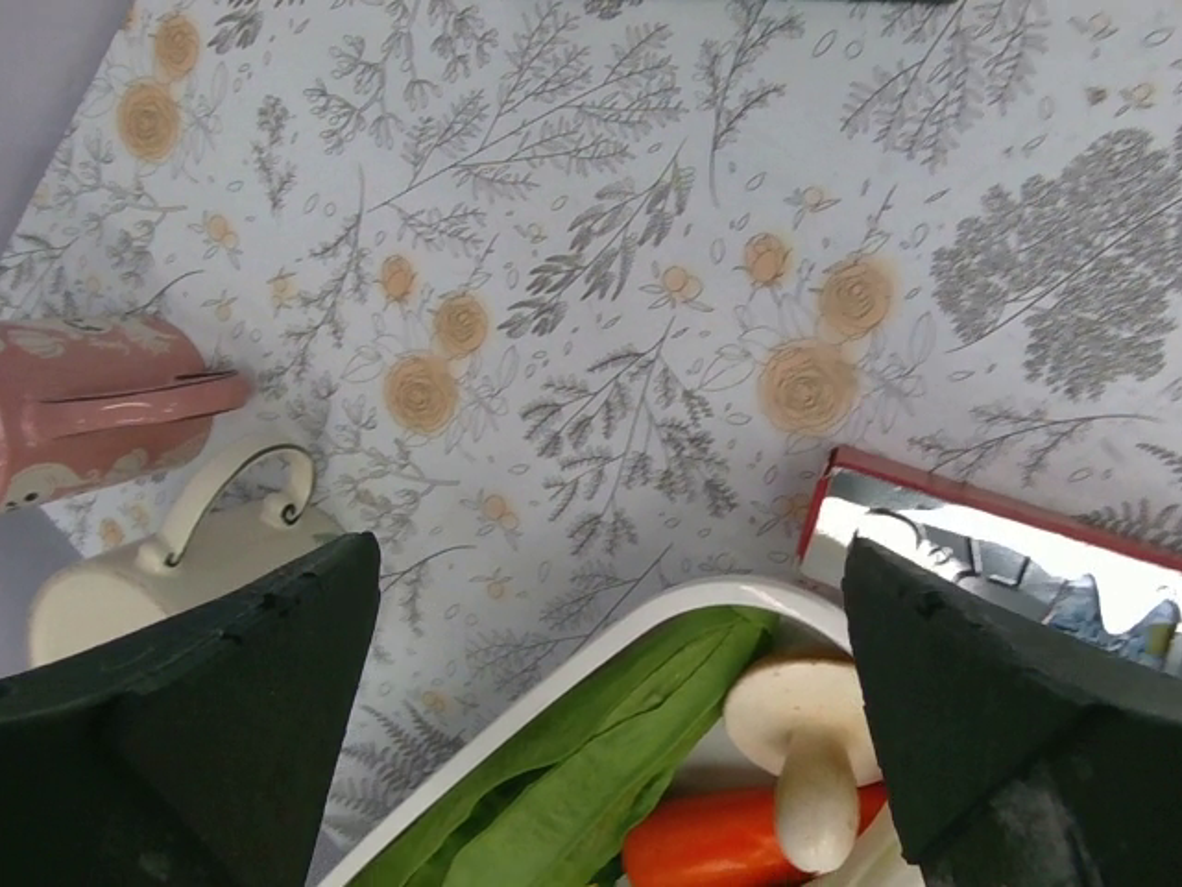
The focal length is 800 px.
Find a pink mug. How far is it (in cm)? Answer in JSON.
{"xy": [12, 414], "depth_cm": 32.4}
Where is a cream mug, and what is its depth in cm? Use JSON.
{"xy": [132, 586], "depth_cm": 31.8}
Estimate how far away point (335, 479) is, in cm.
41.2
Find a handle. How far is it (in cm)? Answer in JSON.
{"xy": [196, 396], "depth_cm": 36.5}
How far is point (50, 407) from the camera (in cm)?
33.5
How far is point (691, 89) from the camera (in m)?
0.321
